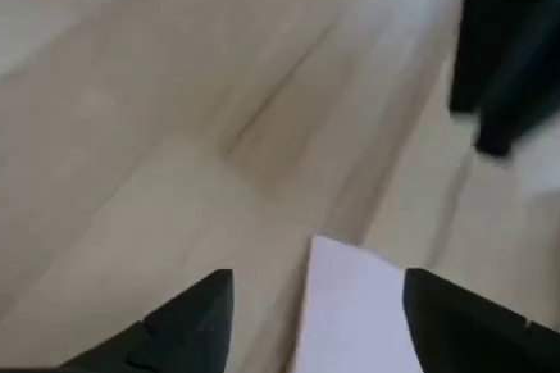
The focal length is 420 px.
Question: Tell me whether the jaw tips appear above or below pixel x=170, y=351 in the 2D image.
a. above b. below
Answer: a.

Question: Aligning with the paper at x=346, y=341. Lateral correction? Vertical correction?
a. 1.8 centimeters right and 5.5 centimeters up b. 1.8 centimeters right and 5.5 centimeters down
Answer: b.

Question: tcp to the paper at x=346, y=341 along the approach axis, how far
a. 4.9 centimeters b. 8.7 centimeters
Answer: a.

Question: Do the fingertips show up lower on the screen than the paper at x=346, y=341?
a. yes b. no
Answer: b.

